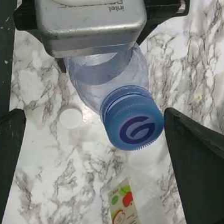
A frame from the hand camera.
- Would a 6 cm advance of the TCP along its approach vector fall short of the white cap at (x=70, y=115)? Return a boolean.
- True
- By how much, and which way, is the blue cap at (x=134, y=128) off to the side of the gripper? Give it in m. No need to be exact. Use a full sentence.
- Laterally, the blue cap at (x=134, y=128) lies away from the gripper tips by 0.02 m to the right.
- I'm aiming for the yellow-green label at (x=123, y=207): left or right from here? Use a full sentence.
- With the gripper as reference, the yellow-green label at (x=123, y=207) sits to the right.
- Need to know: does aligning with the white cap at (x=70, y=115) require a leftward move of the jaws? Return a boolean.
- True
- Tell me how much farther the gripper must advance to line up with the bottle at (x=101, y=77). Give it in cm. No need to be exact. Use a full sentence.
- The fingertips would draw level with the bottle at (x=101, y=77) after a forward move of 2 cm.
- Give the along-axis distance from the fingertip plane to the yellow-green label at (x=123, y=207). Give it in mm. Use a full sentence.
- The axial distance from the jaws to the yellow-green label at (x=123, y=207) is 17 mm.
